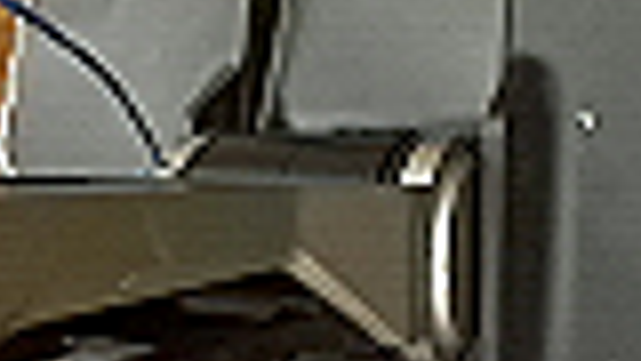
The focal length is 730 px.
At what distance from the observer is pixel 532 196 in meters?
0.392

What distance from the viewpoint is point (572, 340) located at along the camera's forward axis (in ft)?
1.232

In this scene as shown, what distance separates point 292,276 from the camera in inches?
11.32

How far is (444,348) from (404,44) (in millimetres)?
229

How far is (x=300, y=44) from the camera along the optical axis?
53.5 cm

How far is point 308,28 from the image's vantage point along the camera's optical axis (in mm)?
534

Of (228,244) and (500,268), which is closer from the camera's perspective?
(228,244)

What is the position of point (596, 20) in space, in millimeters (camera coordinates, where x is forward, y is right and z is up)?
(390, 157, 91)

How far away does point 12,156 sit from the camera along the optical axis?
617mm

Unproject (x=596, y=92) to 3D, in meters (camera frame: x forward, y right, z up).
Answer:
(0.385, 0.154, 0.049)

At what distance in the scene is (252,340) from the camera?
0.884ft

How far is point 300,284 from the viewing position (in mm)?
290

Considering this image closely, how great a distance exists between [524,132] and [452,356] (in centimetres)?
13.4

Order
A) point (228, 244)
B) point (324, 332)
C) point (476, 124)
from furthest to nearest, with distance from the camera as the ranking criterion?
point (476, 124) → point (324, 332) → point (228, 244)

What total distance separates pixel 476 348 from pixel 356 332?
94 mm

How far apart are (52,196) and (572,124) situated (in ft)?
0.944

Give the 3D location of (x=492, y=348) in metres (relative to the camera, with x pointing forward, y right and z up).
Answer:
(0.374, 0.090, -0.088)

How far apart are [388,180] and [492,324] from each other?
9.9 cm

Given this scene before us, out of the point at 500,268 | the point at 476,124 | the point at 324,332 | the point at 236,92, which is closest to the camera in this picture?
the point at 324,332

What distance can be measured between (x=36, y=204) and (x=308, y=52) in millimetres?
367

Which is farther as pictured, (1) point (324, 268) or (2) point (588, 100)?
(2) point (588, 100)

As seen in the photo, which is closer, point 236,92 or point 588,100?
point 588,100

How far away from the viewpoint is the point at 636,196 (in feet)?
1.215
